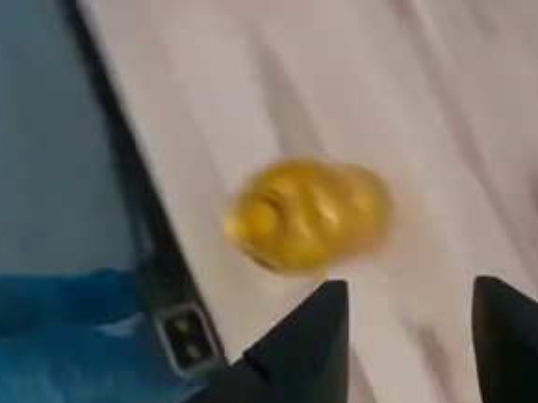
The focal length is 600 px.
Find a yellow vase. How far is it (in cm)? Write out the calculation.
Pixel: (308, 218)
Edges: (307, 160), (307, 272)
Size in pixels = 272 - 160 = 112 px
Real size ≈ 5.9 cm
Distance from the camera = focal length * real size / size in pixels = 600 * 5.9 / 112 = 31.6 cm
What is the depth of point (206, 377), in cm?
42.3
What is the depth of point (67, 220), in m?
1.389
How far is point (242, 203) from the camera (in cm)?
29.1
